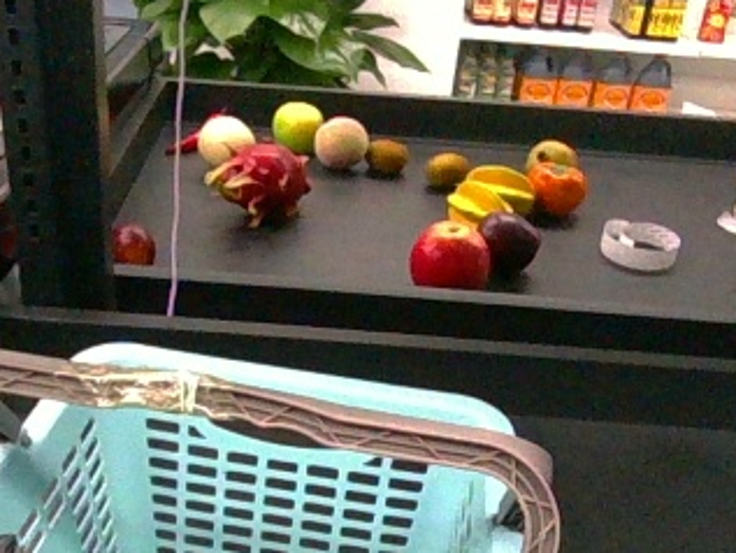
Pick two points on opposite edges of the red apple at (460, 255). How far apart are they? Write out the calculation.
True size ≈ 9.1 cm
Edges: (412, 252), (489, 257)
Size in the image = √((489 - 412)² + (257 - 252)²) = 77 px
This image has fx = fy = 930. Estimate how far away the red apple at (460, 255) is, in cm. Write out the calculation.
Depth = focal length × true size / size in the image = 930 × 9.1 / 77 = 109.9 cm
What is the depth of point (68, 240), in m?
0.89
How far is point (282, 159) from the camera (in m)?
1.25
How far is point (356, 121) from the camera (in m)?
1.45
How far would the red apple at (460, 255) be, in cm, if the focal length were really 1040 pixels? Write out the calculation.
Depth = focal length × true size / size in the image = 1040 × 9.1 / 77 = 122.9 cm
